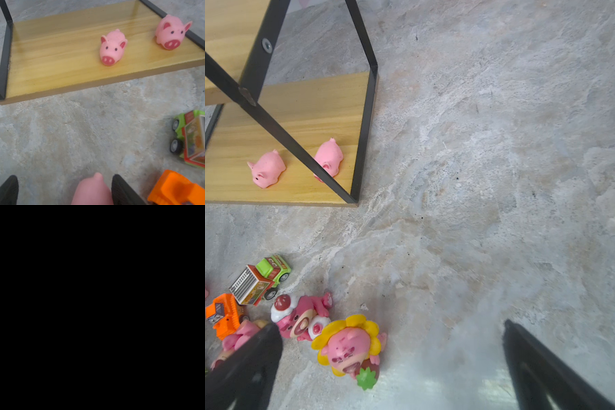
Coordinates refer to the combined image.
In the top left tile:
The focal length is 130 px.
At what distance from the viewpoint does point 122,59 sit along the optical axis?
204mm

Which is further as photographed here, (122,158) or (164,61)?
(164,61)

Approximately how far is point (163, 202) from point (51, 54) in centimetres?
20.2

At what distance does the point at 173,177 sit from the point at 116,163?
4.2cm

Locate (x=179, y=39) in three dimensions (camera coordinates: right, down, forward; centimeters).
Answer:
(9.4, -7.7, 21.1)

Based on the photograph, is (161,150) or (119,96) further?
(119,96)

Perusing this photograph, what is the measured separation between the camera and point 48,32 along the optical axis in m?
0.231

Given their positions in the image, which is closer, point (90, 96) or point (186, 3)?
point (90, 96)

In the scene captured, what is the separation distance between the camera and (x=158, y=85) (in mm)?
199

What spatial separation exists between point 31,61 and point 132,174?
18.3 centimetres

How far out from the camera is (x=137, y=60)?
0.206 meters

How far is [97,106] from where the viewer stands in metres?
0.167

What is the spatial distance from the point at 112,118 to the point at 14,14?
1.126 ft

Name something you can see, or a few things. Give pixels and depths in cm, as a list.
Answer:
- orange car [183, 198]: 10.1 cm

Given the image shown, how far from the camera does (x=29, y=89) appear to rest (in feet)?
0.511

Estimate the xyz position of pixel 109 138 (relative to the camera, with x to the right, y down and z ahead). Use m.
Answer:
(0.006, 0.035, 0.147)

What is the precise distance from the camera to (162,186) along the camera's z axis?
0.360 ft

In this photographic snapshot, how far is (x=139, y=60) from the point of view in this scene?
205 mm
